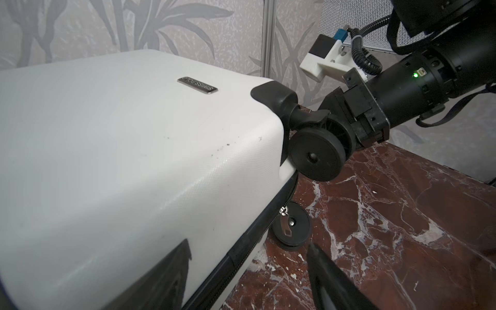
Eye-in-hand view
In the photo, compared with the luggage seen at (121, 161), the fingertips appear lower.
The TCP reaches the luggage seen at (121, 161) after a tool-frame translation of 7.0 cm to the left, 4.0 cm up and 2.6 cm forward.
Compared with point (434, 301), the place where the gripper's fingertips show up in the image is higher.
